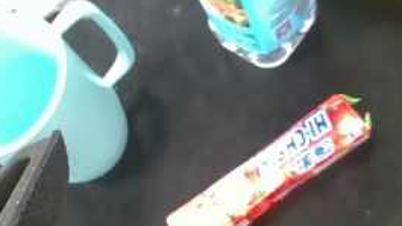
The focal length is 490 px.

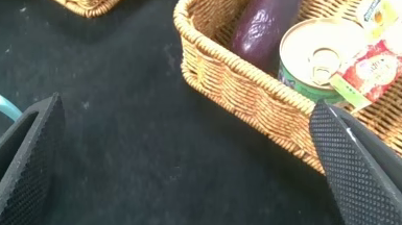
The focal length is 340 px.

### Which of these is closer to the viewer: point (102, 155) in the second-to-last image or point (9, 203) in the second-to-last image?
point (9, 203) in the second-to-last image

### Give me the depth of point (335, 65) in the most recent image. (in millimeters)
257

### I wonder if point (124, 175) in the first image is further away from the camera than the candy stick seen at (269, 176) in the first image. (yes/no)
Yes.

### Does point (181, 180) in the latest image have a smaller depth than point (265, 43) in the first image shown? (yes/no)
Yes.

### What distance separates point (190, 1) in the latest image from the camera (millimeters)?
256

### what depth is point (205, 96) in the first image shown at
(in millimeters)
331

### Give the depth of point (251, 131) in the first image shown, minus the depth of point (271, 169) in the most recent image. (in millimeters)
50

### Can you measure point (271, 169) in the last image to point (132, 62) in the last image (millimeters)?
157

